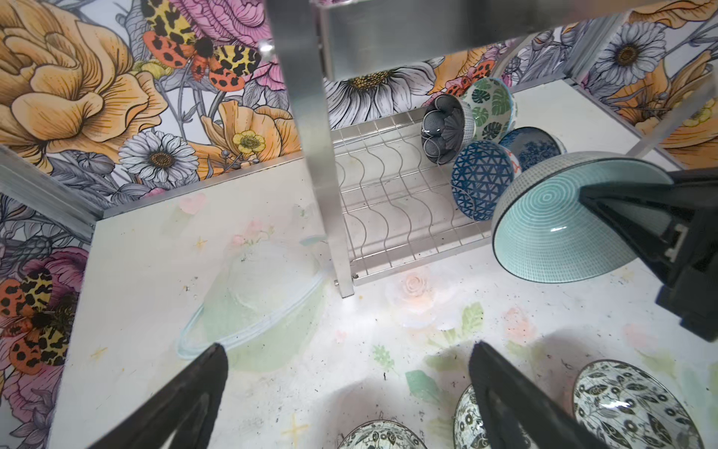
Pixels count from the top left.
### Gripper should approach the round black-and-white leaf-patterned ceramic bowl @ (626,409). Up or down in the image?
Down.

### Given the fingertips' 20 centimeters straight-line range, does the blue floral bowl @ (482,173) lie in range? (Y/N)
N.

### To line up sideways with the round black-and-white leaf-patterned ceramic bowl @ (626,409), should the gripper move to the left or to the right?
Right.

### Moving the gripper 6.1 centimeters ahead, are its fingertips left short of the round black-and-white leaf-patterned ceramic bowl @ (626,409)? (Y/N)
Y.

